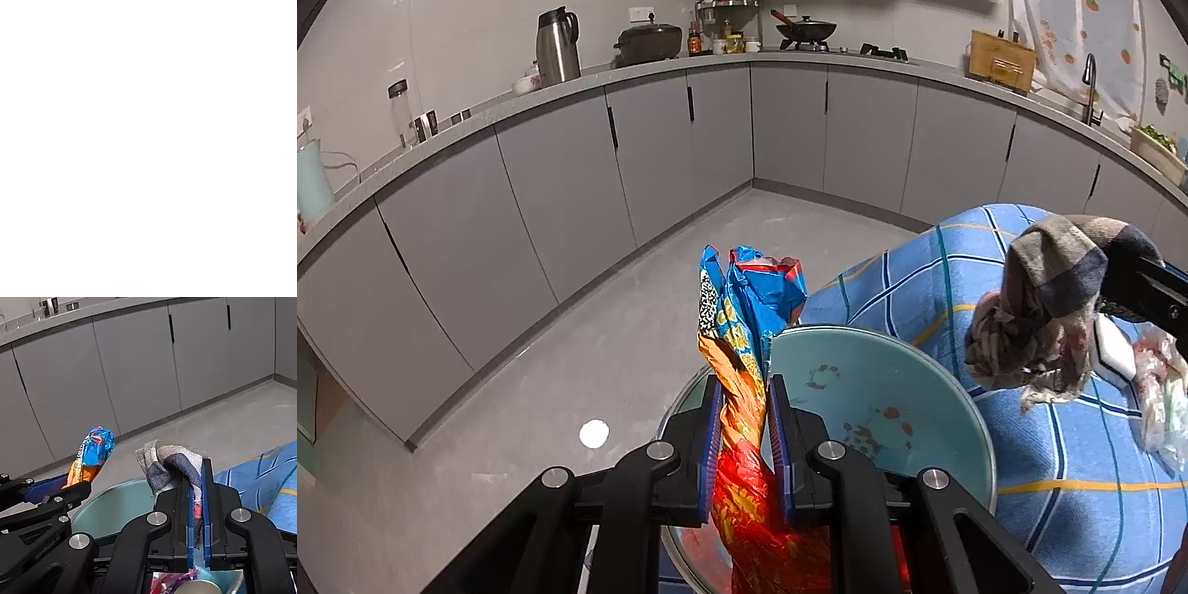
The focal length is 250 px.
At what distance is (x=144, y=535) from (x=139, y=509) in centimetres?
30.5

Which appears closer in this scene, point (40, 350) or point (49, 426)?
point (40, 350)

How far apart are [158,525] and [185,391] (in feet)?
4.617

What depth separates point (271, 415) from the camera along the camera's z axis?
1391 mm

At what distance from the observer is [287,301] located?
1.247 meters

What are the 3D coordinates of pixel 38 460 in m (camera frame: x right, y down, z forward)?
(-0.597, 0.095, 1.256)

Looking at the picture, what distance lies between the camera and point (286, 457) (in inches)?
13.47

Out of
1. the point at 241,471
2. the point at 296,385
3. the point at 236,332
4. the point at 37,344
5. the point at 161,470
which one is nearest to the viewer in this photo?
the point at 161,470

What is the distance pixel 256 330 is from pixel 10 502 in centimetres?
167.0

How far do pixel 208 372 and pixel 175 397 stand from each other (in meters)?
0.267

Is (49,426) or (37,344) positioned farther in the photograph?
(49,426)

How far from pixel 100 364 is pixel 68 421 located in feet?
1.089

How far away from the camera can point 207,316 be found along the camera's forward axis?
1.219 metres

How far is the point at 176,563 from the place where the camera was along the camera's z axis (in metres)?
0.072

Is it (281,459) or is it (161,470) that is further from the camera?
(281,459)

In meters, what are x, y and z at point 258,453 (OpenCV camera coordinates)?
(0.552, 0.054, 1.181)

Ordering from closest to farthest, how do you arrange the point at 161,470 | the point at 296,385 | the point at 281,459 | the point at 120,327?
the point at 161,470
the point at 281,459
the point at 120,327
the point at 296,385

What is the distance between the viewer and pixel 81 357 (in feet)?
3.535

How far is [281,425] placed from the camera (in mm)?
1306

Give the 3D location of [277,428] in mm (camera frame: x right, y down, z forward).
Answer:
(732, -81, 1285)

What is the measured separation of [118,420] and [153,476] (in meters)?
1.235

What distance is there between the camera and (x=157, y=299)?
1052mm

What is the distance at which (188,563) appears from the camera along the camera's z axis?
0.072 meters
